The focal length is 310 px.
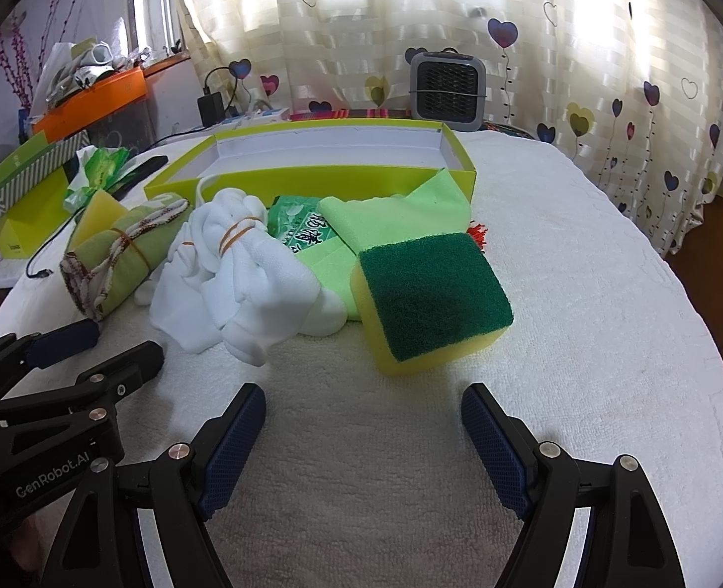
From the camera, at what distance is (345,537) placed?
79mm

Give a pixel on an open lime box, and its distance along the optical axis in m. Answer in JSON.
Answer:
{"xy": [314, 158], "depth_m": 0.293}

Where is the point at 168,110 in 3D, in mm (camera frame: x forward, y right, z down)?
(528, -462, -449)

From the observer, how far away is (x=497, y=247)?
0.614 ft

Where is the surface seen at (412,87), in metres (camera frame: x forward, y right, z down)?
(0.400, 0.080, -0.327)

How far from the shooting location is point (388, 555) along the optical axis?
2.90 inches

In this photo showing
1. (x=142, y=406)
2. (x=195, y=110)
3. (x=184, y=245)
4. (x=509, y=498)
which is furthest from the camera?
(x=195, y=110)

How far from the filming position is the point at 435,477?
0.094 metres

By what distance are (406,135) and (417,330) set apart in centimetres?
27.7

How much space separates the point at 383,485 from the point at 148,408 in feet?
0.365

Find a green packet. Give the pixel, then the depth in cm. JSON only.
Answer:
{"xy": [301, 228], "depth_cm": 17.0}

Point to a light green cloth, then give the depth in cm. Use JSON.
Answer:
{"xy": [388, 218], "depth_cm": 16.8}

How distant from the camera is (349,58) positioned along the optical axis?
0.460 metres

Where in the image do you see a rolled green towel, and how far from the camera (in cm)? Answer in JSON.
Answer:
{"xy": [115, 263], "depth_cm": 14.5}

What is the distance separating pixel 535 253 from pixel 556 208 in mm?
95

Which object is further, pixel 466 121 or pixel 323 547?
pixel 466 121

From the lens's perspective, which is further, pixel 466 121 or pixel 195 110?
pixel 195 110

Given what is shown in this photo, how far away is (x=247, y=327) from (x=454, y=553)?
0.116 m

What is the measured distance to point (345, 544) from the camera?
0.252 feet

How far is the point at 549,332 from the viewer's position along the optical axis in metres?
0.137

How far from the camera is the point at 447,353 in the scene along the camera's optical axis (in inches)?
4.48
